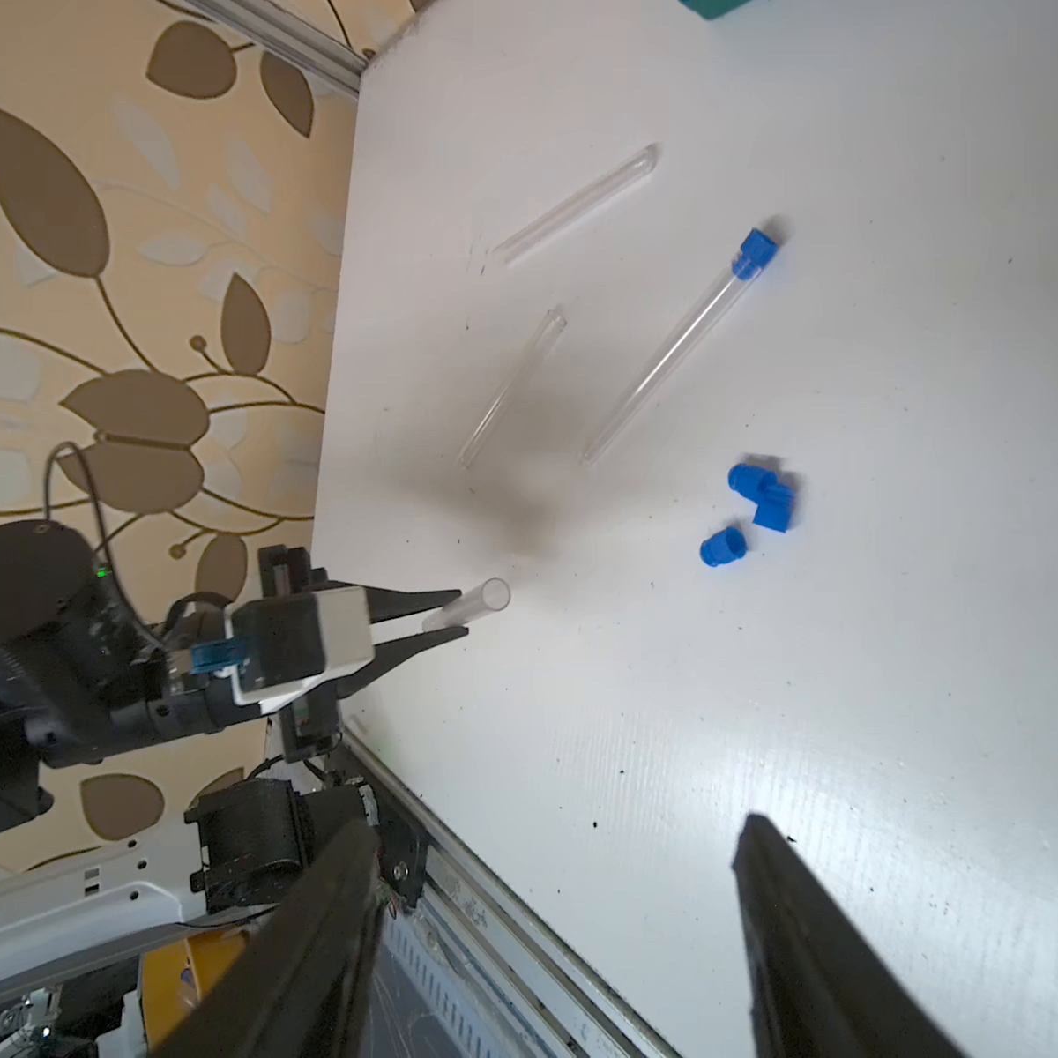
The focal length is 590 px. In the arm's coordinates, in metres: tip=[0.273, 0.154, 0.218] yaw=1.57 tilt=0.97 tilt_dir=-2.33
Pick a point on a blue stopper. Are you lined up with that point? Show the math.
Blue stopper: pixel (725, 548)
Spot straight below the gripper: (933, 709)
Offset right in the image ≈ -0.084 m
Offset up in the image ≈ 0.066 m
Image right, in the arm's axes = (cos(yaw), sin(yaw)) = (cos(1.57), sin(1.57)) = (0.001, 1.000)
Image up, in the arm's axes = (-sin(yaw), cos(yaw)) = (-1.000, 0.001)
Move = offset right × image right + offset up × image up = -0.084 × (0.001, 1.000) + 0.066 × (-1.000, 0.001) = (-0.066, -0.084) m
Target = tip + move = (0.273, 0.154) + (-0.066, -0.084) = (0.207, 0.070) m
Length of the move = √((-0.066)² + (-0.084)²) = 0.107 m
Lined up (within 0.02 m)? 0.107 ≥ 0.02, so no
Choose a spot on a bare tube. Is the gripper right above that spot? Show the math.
Bare tube: pixel (555, 321)
Spot straight below the gripper: (933, 709)
Offset right in the image ≈ -0.215 m
Offset up in the image ≈ 0.226 m
Image right, in the arm's axes = (cos(yaw), sin(yaw)) = (cos(1.57), sin(1.57)) = (0.001, 1.000)
Image up, in the arm's axes = (-sin(yaw), cos(yaw)) = (-1.000, 0.001)
Move = offset right × image right + offset up × image up = -0.215 × (0.001, 1.000) + 0.226 × (-1.000, 0.001) = (-0.226, -0.215) m
Target = tip + move = (0.273, 0.154) + (-0.226, -0.215) = (0.047, -0.061) m
Length of the move = √((-0.226)² + (-0.215)²) = 0.312 m
Lined up (within 0.02 m)? 0.312 ≥ 0.02, so no
